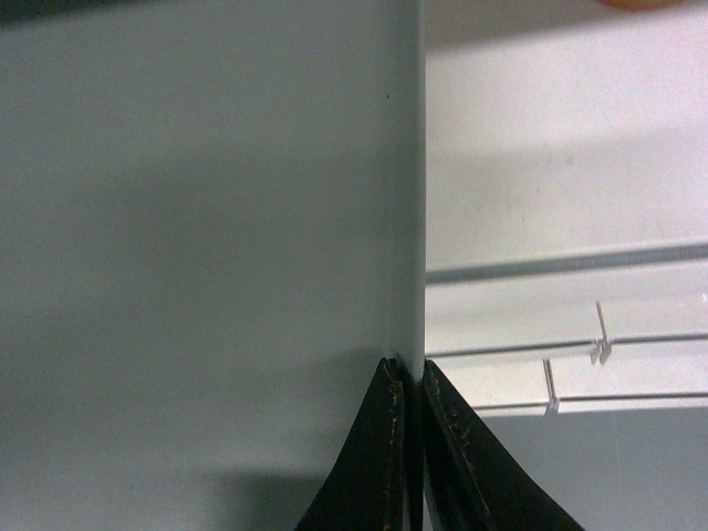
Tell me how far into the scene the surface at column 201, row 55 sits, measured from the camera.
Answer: 0.143 m
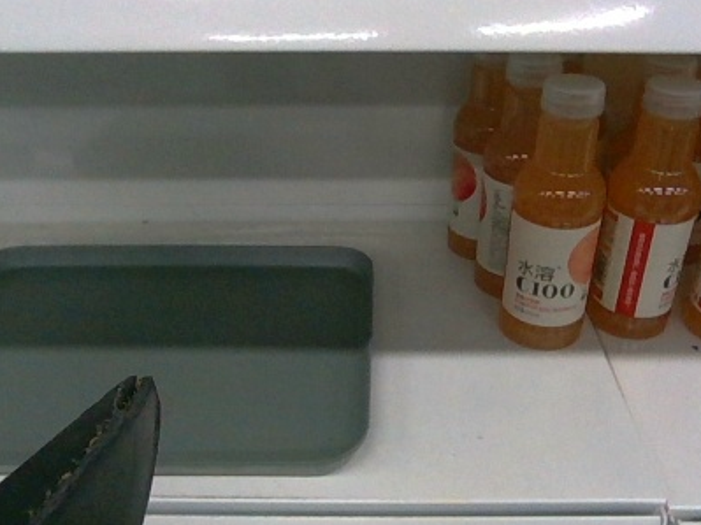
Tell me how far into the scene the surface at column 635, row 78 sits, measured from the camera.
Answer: 0.488 m
